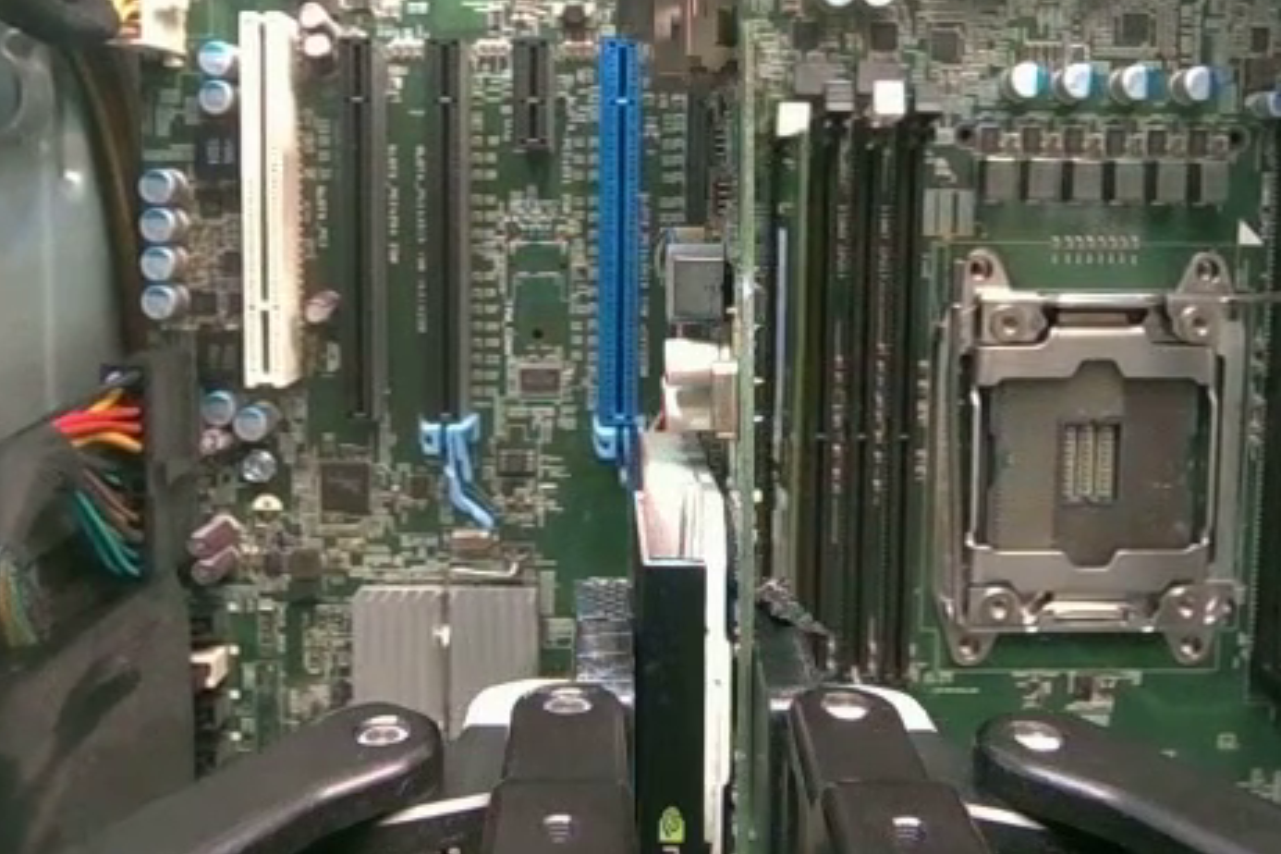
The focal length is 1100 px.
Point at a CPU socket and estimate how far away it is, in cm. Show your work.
Location: (1091, 403)
Edges: (1089, 292), (1089, 630)
Size in pixels = 630 - 292 = 338 px
Physical size ≈ 8.3 cm
Depth = focal length · physical size / size in pixels = 1100 · 8.3 / 338 = 27.0 cm
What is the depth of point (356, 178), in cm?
25.2
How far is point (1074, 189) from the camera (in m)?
0.258
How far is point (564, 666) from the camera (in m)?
0.270
